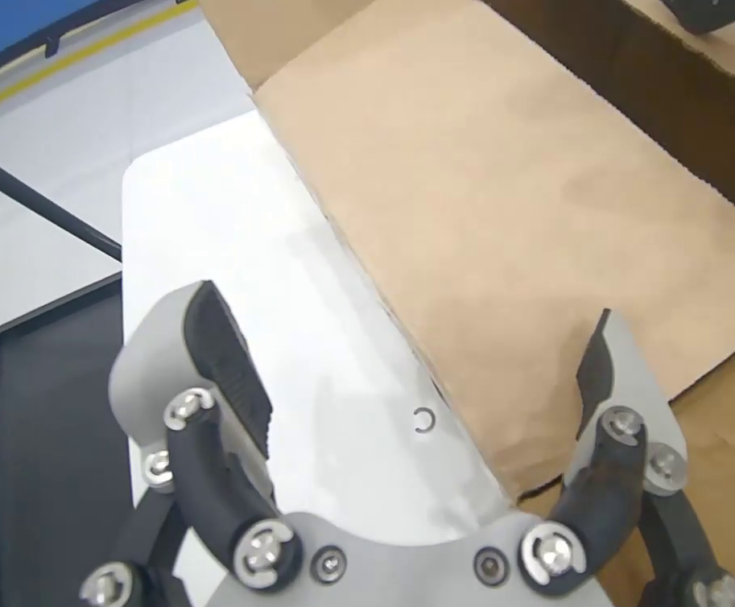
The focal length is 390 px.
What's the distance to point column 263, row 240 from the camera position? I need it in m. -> 0.379 metres
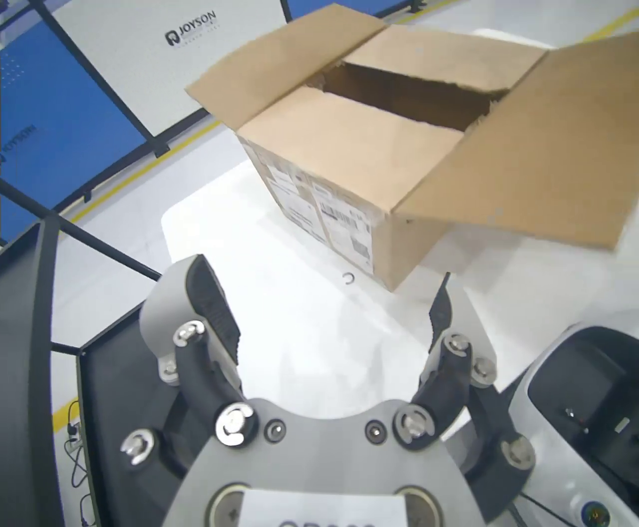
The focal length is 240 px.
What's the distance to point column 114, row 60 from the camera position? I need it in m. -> 1.478 metres
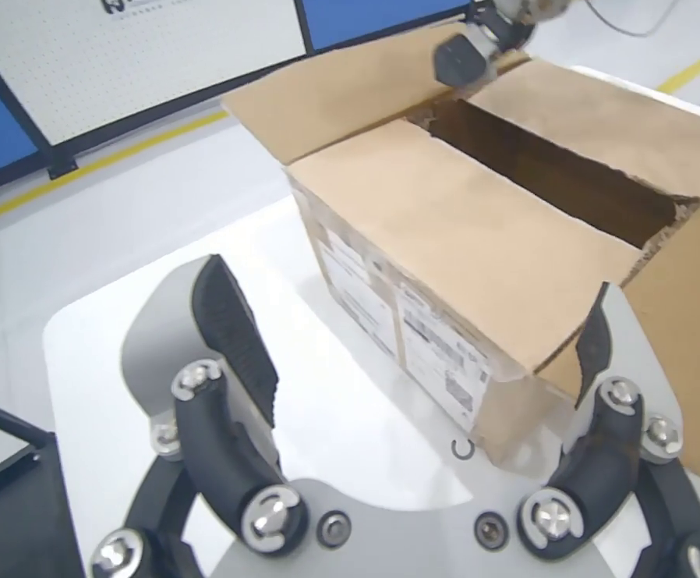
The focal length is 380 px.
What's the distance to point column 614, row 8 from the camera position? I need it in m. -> 2.447 metres
